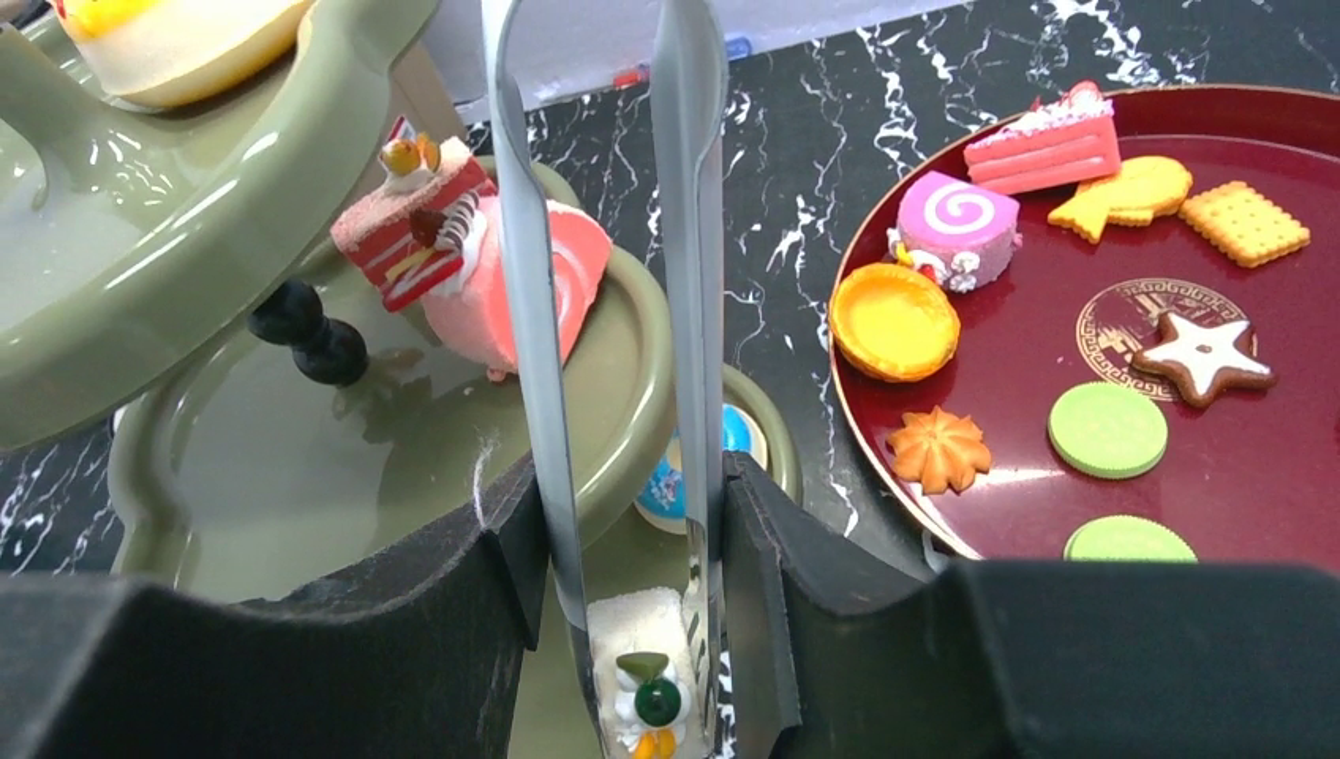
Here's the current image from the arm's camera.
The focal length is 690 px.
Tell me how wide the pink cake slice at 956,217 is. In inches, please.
2.4 inches.
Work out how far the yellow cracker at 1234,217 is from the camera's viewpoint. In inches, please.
12.9 inches.
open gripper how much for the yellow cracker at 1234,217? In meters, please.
0.047 meters.
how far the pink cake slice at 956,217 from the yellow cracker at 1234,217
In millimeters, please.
129 millimeters.
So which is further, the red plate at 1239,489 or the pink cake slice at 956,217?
The pink cake slice.
